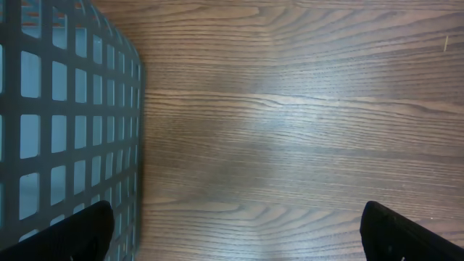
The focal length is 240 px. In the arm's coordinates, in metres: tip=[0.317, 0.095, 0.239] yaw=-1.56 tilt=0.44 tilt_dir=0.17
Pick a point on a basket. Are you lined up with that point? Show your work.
Basket: at (65, 109)
Going straight down, the gripper lands at: (245, 151)
Offset right in the picture ≈ -0.138 m
Offset up in the picture ≈ 0.049 m
Picture right, in the arm's axes = (cos(yaw), sin(yaw)) = (cos(-1.56), sin(-1.56)) = (0.011, -1.000)
Picture up, in the arm's axes = (-sin(yaw), cos(yaw)) = (1.000, 0.011)
Move = offset right · picture right + offset up · picture up = -0.138 · (0.011, -1.000) + 0.049 · (1.000, 0.011) = (0.047, 0.139) m
Goal = tip + move = (0.317, 0.095) + (0.047, 0.139) = (0.364, 0.234) m
Length of the move = √(0.047² + 0.139²) = 0.147 m
Lined up (within 0.02 m)? 0.147 ≥ 0.02, so no
